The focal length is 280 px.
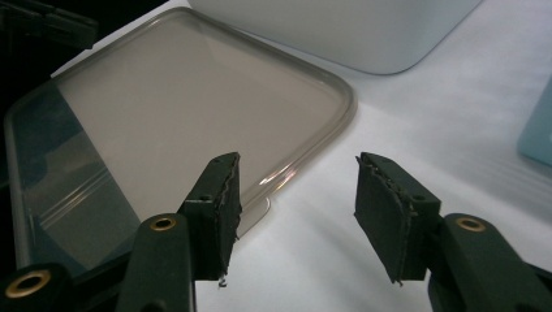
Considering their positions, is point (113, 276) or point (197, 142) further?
point (197, 142)

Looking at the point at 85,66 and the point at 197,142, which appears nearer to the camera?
the point at 197,142

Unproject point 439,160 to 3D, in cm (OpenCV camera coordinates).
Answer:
(8.8, 0.3, 15.1)

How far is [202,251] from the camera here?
0.236ft

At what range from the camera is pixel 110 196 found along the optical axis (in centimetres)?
19.5

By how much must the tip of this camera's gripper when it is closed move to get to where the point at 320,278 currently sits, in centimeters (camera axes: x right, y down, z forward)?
(1.2, 5.1, 1.8)

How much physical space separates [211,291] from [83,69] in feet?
1.062

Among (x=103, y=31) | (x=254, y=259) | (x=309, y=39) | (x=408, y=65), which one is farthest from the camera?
(x=103, y=31)

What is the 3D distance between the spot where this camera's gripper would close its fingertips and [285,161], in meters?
0.062

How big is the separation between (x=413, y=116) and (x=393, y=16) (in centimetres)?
5.9

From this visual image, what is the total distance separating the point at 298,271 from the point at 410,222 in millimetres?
80

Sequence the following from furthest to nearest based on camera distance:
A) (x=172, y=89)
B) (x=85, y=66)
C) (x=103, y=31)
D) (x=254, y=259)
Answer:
(x=103, y=31) > (x=85, y=66) > (x=172, y=89) > (x=254, y=259)

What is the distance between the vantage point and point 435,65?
194 mm

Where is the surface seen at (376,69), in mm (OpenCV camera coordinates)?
(71, -60, 197)

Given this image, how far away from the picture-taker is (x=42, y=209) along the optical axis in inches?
8.04

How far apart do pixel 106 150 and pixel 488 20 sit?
31.2cm

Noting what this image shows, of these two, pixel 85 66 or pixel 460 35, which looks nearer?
pixel 460 35

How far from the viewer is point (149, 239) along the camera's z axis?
6.2 centimetres

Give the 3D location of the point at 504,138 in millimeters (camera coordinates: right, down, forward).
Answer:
(122, -9, 149)

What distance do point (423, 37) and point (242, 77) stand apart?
13.7 centimetres

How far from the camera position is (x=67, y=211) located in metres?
0.197

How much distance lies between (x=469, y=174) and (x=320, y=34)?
134 mm

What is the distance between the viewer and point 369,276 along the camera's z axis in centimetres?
12.6

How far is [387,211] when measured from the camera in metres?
0.080

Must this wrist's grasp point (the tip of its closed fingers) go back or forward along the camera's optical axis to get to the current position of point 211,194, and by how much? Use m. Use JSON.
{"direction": "back", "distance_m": 0.039}

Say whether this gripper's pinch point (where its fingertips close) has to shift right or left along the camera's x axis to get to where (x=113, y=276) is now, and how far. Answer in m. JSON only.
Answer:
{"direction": "left", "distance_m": 0.045}

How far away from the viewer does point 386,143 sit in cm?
16.6
